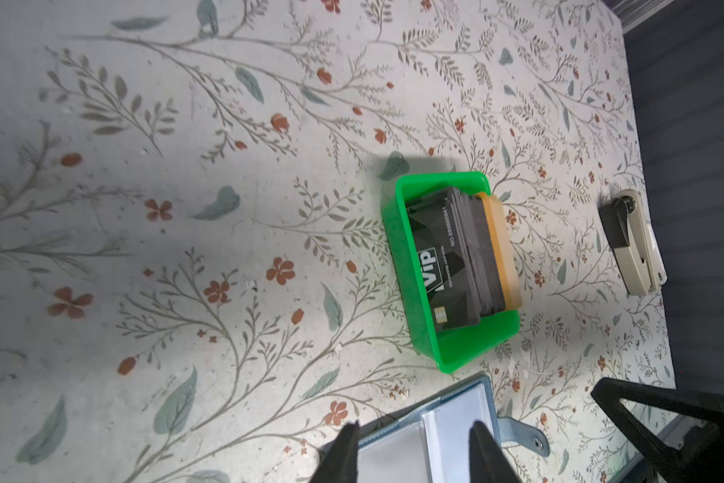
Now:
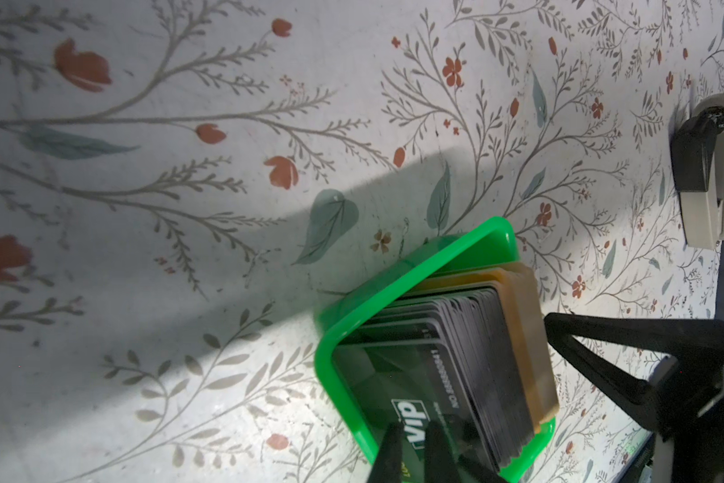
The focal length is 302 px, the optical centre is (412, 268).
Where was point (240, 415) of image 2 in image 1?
[338, 239]
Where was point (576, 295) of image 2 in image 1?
[538, 283]
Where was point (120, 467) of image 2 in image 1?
[284, 232]
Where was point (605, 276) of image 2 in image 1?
[560, 282]
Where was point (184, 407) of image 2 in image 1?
[317, 219]
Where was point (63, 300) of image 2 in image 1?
[292, 147]
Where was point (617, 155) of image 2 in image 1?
[559, 204]
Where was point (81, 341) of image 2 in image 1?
[291, 166]
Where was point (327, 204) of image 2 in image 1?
[396, 157]
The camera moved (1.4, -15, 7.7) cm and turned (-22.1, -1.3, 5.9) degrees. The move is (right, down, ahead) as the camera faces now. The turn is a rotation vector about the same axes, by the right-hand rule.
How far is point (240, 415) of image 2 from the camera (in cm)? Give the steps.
Same point in image 1: (338, 239)
Lens distortion: small, but non-square pixels can throw off triangulation
Depth by eye: about 11.9 cm
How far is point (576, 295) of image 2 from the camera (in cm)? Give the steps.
Same point in image 1: (538, 283)
Lens distortion: small
Corrected for the turn = (538, 283) rotated by (22.1, 1.3, -5.9) degrees = (550, 147)
Parallax in y = 147 - 295 = -148 px
Pixels from centre = 147 - 268 = -121 px
Depth = (focal length * move down - pixels from centre * move ahead) / parallax = (302 * (-15) - (-121) * 7.7) / (-148) = (-4530 - (-931.7)) / (-148) = -3598.3 / (-148) = 24.3 cm
